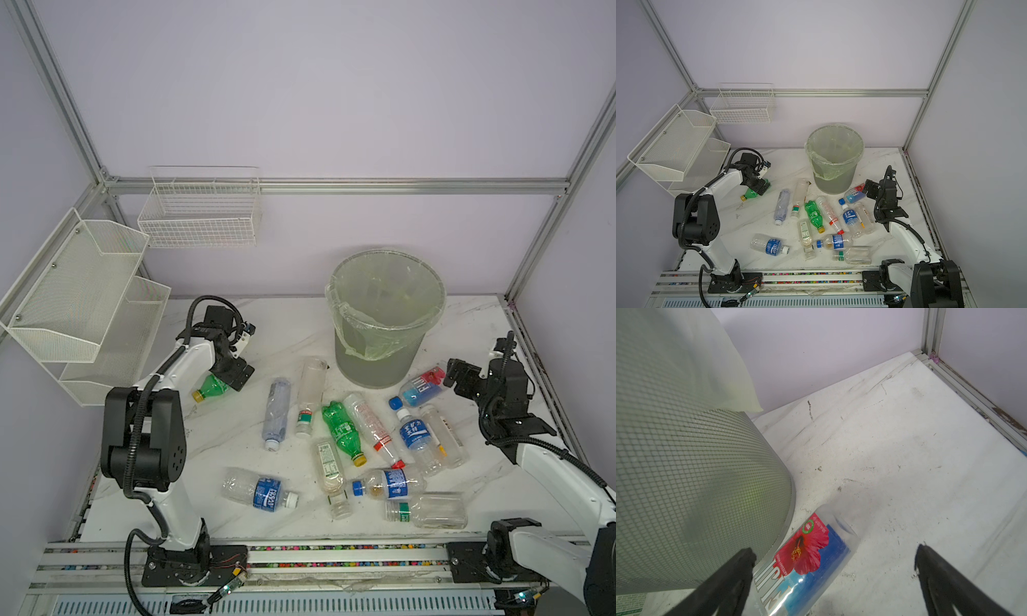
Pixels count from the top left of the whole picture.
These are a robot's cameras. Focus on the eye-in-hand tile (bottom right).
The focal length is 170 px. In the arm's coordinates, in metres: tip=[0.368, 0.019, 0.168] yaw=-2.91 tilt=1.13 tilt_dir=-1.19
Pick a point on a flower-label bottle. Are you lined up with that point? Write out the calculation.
Flower-label bottle: at (810, 555)
Going straight down, the gripper lands at: (872, 580)
Error right in the picture ≈ -0.054 m
Error up in the picture ≈ 0.016 m
Picture right, in the arm's axes = (cos(yaw), sin(yaw)) = (cos(-2.91), sin(-2.91)) = (-0.973, -0.230)
Picture up, in the arm's axes = (-sin(yaw), cos(yaw)) = (0.230, -0.973)
Move = error right × picture right + error up × picture up = -0.054 × (-0.973, -0.230) + 0.016 × (0.230, -0.973) = (0.056, -0.003) m
New position = tip + move = (0.368, 0.019) + (0.056, -0.003) = (0.424, 0.016) m
Length of the move = √(0.056² + (-0.003)²) = 0.056 m
Lined up (within 0.02 m)? 0.056 ≥ 0.02, so no
